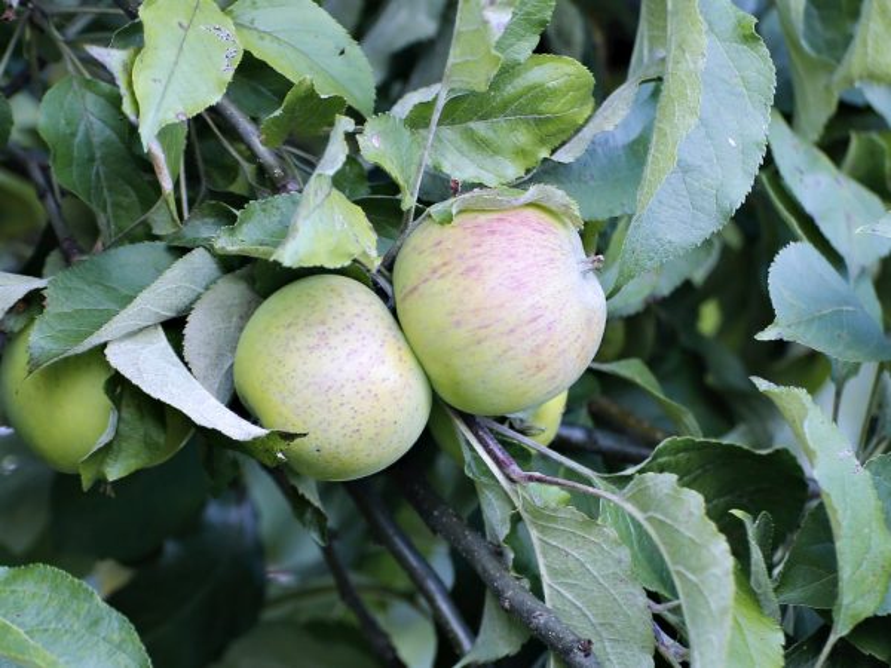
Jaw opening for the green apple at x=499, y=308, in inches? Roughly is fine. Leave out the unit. 3
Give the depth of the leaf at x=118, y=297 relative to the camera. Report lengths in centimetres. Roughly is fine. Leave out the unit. 61
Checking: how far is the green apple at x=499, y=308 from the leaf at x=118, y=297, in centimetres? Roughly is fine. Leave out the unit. 13
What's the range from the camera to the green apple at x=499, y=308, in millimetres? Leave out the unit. 582
